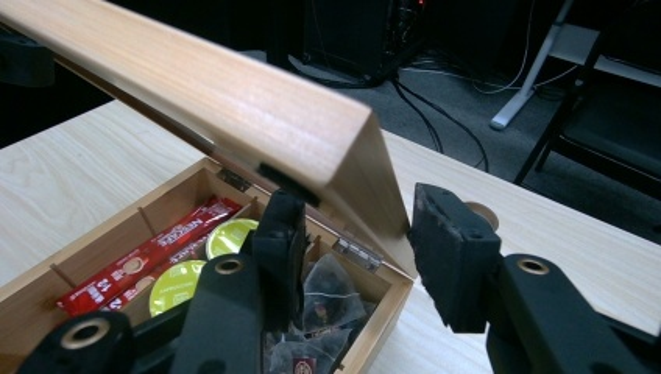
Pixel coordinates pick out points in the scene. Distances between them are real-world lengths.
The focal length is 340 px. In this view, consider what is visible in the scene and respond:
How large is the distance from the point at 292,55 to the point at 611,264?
1726mm

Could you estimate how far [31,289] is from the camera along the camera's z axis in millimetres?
239

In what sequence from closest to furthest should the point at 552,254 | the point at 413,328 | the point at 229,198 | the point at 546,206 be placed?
the point at 413,328 → the point at 229,198 → the point at 552,254 → the point at 546,206

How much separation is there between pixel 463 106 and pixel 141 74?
6.067ft

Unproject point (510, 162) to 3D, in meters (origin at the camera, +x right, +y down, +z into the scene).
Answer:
(0.766, -0.101, 1.431)

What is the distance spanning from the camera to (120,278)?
0.258 metres

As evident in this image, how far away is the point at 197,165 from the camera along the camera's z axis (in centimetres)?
32.5

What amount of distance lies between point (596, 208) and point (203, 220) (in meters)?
1.475

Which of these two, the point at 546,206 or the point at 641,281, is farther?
the point at 546,206

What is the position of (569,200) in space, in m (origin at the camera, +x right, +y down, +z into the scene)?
(0.920, 0.053, 1.290)

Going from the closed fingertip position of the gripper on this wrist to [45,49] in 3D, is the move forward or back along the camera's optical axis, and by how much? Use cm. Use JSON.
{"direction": "forward", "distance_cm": 6.1}

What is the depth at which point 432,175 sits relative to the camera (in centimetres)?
43.9

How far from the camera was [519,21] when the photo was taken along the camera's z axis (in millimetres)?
1693

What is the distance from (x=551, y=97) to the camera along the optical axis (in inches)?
71.97

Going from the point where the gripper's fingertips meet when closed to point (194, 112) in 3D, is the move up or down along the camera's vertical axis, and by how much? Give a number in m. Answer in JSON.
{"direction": "up", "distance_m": 0.018}

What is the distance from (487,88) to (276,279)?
6.712 feet

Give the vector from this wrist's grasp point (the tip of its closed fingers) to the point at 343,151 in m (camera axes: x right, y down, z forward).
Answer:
(-0.007, -0.011, -0.064)

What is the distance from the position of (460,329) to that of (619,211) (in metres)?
1.589

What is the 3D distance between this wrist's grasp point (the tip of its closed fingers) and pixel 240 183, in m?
0.221

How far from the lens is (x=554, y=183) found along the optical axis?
1.351 metres

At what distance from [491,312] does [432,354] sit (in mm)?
247

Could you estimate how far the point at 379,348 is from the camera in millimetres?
270

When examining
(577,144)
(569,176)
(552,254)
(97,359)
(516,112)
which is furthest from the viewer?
(516,112)

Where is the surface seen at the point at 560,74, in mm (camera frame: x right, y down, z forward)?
(1205, -589, 1756)

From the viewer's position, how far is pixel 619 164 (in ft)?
2.755

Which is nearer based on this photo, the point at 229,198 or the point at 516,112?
the point at 229,198

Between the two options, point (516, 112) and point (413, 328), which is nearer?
point (413, 328)
